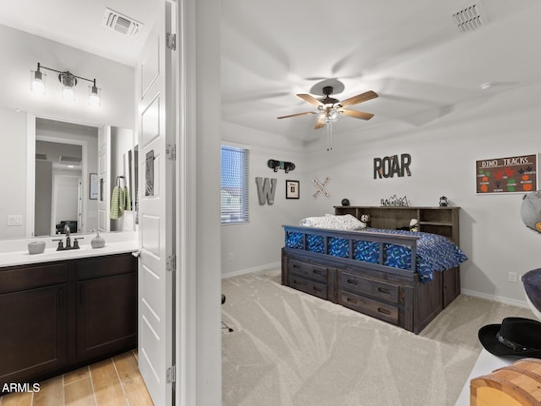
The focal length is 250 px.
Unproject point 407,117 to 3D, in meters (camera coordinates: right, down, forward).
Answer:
(2.25, -1.40, 4.12)

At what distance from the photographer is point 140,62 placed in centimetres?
215

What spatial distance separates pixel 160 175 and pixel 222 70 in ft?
6.18

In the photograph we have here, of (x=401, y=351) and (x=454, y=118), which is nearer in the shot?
(x=401, y=351)

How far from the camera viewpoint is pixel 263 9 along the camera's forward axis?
80.1 inches

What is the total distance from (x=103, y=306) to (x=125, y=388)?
647mm

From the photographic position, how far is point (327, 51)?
2.56m

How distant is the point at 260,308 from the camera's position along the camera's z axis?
3143 millimetres

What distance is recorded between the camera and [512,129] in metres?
3.20

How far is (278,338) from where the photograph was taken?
8.12 feet

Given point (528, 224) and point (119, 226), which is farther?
point (119, 226)

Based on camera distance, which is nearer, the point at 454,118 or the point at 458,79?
the point at 458,79

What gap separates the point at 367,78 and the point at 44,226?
3719 millimetres

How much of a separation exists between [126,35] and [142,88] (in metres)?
0.72

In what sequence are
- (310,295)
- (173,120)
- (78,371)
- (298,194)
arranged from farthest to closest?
(298,194) → (310,295) → (78,371) → (173,120)

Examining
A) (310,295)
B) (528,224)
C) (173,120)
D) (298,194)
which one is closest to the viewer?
(528,224)

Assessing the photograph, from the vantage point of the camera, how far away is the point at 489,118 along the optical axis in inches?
133

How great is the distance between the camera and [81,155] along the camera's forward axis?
8.41 feet

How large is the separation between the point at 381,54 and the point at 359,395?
3001mm

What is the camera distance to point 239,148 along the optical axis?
4688 millimetres

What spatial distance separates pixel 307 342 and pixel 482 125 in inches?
144

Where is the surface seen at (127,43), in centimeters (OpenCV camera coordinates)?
(-135, -152, 245)

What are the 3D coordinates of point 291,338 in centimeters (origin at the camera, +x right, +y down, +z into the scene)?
(21, 131, 245)
